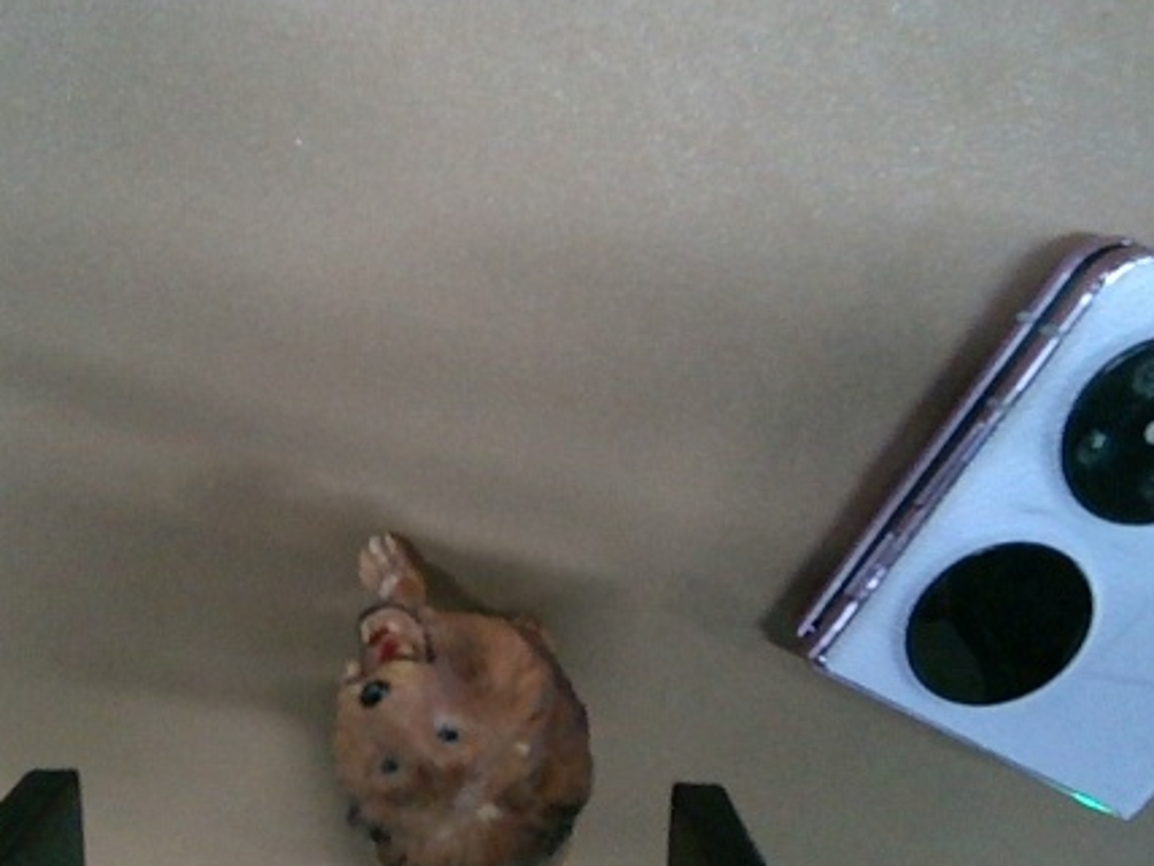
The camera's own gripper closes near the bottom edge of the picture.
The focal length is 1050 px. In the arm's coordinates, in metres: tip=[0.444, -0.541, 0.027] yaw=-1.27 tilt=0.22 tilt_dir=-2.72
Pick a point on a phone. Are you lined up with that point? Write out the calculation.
Phone: pixel (1066, 592)
Going straight down, the gripper lands at: (376, 849)
Error right in the image ~ 0.115 m
Error up in the image ~ 0.033 m
Image right, in the arm's axes = (cos(yaw), sin(yaw)) = (cos(-1.27), sin(-1.27)) = (0.296, -0.955)
Image up, in the arm's axes = (-sin(yaw), cos(yaw)) = (0.955, 0.296)
Move = error right * image right + error up * image up = 0.115 * (0.296, -0.955) + 0.033 * (0.955, 0.296) = (0.066, -0.100) m
Goal = tip + move = (0.444, -0.541) + (0.066, -0.100) = (0.510, -0.641) m
Distance to move = sqrt(0.066**2 + (-0.100)**2) = 0.120 m
Lined up (within 0.02 m)? 0.120 >= 0.02, so no
